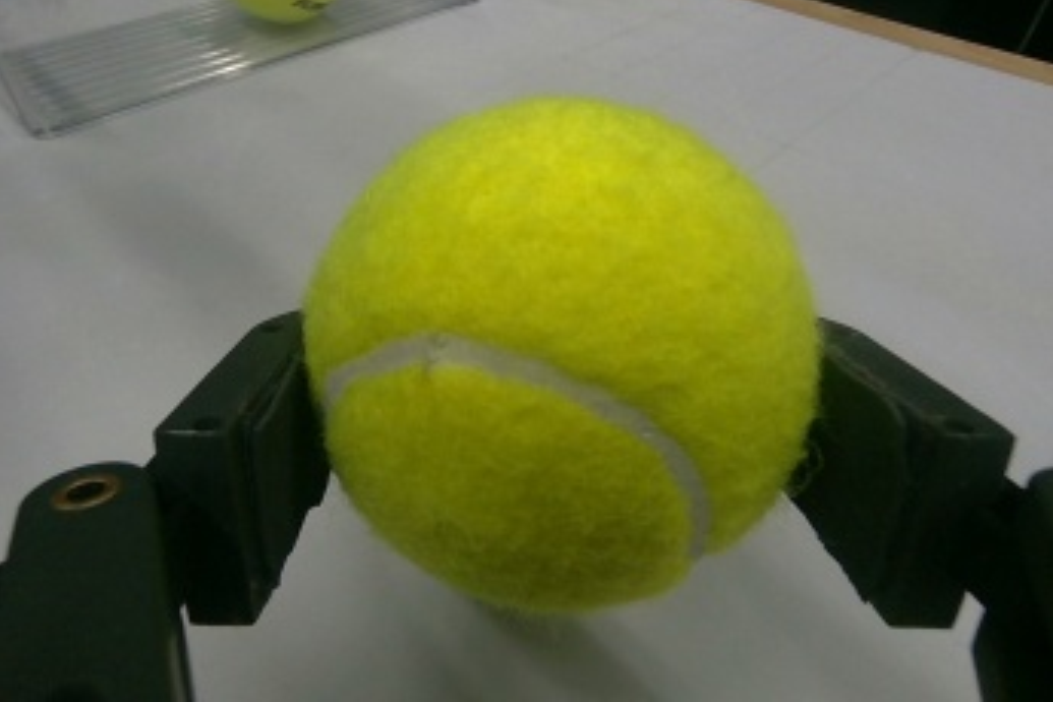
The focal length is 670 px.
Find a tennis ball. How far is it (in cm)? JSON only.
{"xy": [563, 325], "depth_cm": 5.7}
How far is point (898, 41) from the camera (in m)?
0.37
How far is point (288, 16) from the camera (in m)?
0.33
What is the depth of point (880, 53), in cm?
34.6
